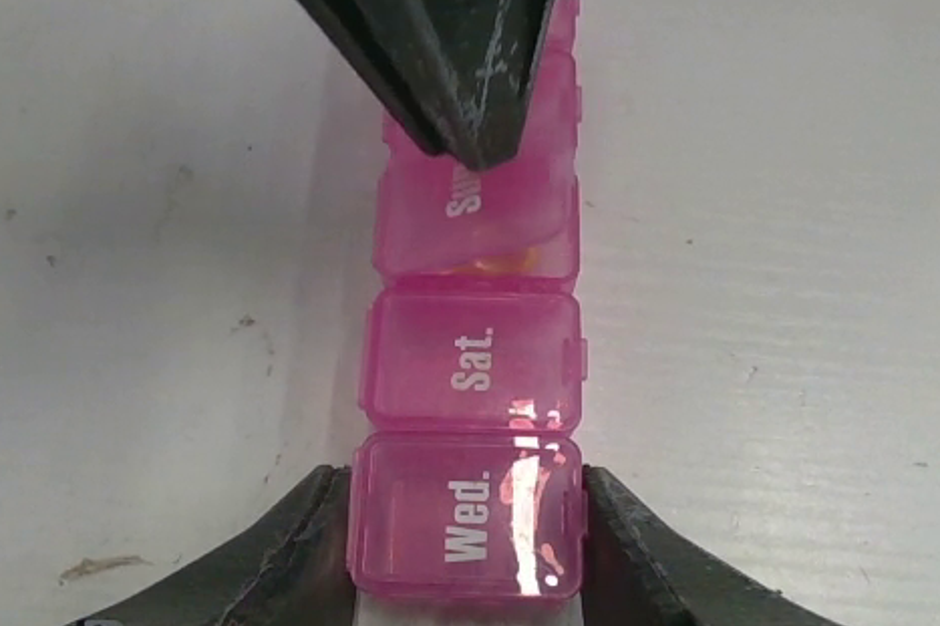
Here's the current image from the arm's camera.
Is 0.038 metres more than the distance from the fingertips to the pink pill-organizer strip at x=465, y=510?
yes

